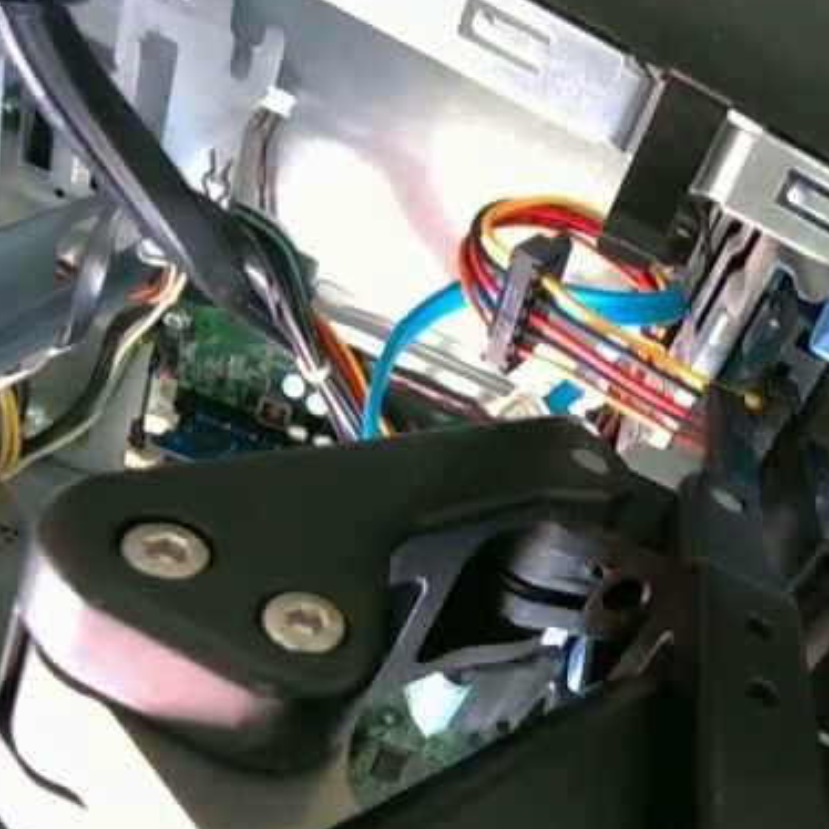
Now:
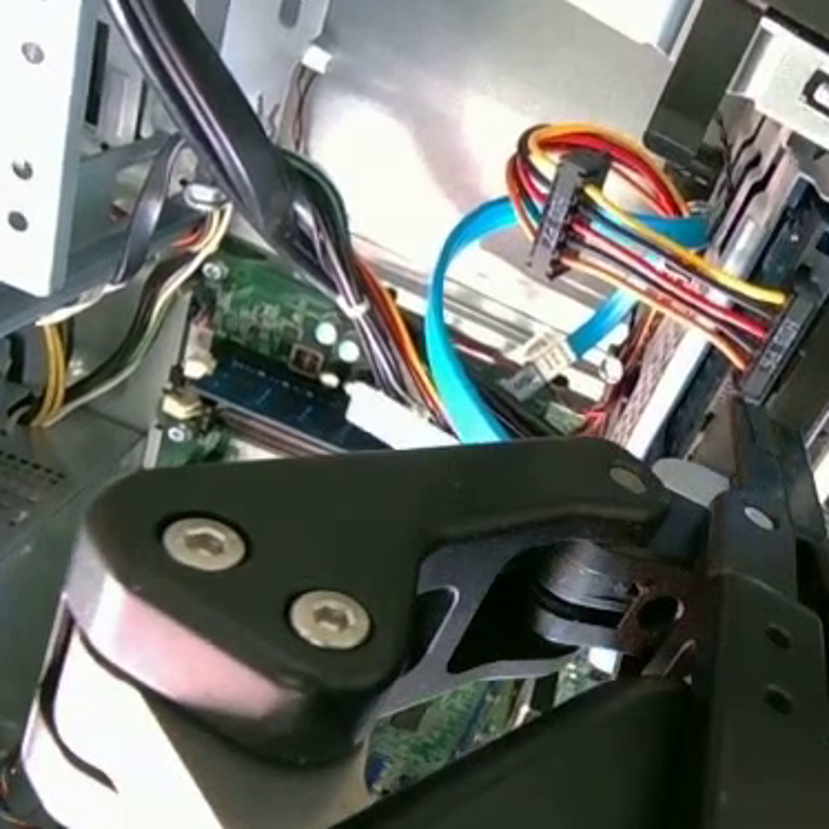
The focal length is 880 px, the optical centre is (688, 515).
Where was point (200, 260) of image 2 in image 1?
[161, 310]
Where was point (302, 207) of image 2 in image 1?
[254, 269]
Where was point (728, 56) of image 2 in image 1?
[690, 154]
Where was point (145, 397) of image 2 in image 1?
[108, 448]
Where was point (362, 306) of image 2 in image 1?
[323, 371]
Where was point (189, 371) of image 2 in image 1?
[150, 426]
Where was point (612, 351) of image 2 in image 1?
[588, 416]
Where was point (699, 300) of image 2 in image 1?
[664, 401]
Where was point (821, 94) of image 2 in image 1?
[795, 194]
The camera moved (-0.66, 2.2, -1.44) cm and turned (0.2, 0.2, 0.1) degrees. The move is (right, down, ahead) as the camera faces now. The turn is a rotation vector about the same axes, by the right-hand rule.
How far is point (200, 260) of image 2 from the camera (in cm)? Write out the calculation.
In image 1: (161, 310)
Lens distortion: small
Corrected for the turn = (161, 310) rotated by (-0.2, -0.2, -0.1) degrees = (157, 314)
Shift in y = 314 - 260 = 54 px
Pixels from centre = 314 - 515 = -201 px
Depth = (focal length · move down - pixels from centre · move ahead) / shift = (880 · 2.2 - (-201) · (-1.44)) / 54 = (1936 - 289.44) / 54 = 1646.56 / 54 = 30.5 cm
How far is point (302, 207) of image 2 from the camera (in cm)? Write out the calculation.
In image 1: (254, 269)
Lens distortion: small
Corrected for the turn = (254, 269) rotated by (-0.2, -0.2, -0.1) degrees = (250, 273)
Shift in y = 273 - 207 = 66 px
Pixels from centre = 273 - 515 = -242 px
Depth = (focal length · move down - pixels from centre · move ahead) / shift = (880 · 2.2 - (-242) · (-1.44)) / 66 = (1936 - 348.48) / 66 = 1587.52 / 66 = 24.1 cm
